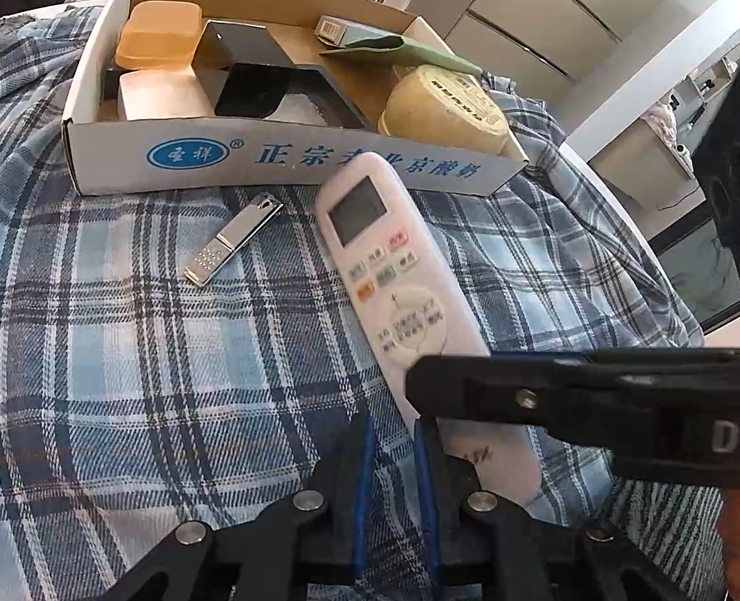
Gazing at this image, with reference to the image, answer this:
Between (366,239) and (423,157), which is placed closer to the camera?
(366,239)

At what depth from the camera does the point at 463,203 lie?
0.738 feet

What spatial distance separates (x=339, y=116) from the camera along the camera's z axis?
0.19 metres

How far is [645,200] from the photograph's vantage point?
1.77 meters

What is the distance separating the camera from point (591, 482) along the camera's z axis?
0.16 metres

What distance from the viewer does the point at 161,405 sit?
0.10 m

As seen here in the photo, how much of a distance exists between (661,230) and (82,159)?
9.175ft

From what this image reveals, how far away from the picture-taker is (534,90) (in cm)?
111.8

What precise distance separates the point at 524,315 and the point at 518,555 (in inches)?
6.06

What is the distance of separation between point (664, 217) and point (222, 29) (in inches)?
104.48

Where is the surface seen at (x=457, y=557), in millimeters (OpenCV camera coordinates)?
(17, 50, 62)

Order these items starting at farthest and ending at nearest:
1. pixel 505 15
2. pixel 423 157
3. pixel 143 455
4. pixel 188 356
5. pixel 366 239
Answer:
pixel 505 15 > pixel 423 157 > pixel 366 239 > pixel 188 356 > pixel 143 455

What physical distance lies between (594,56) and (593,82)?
33.0 centimetres

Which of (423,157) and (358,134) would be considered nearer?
(358,134)

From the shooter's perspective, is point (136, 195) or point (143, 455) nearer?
point (143, 455)

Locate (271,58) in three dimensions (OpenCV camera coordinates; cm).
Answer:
(-4.0, -9.7, 12.8)

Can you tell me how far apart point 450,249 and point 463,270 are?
0.49 inches

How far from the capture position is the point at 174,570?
0.05 meters

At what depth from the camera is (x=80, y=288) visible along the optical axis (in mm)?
104

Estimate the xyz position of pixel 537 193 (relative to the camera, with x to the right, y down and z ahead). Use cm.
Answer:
(12.5, -8.3, 26.4)

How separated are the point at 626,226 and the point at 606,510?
26.1cm

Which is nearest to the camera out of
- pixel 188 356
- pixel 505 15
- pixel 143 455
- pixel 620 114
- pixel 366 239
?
pixel 143 455

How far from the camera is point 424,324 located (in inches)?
5.07
